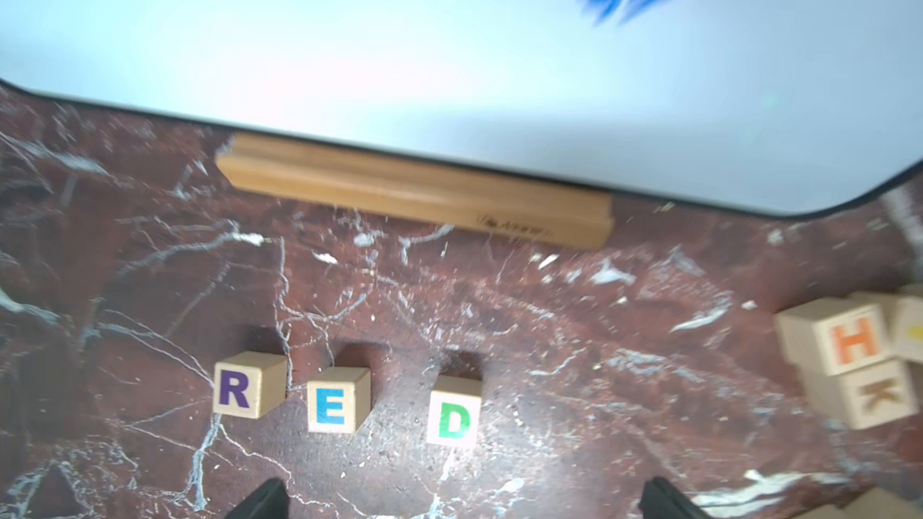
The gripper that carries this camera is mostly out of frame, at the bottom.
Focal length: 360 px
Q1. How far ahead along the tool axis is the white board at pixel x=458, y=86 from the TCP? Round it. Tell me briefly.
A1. Around 9 cm forward.

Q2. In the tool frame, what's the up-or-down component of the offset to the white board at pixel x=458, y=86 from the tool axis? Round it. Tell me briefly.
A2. 9 cm up.

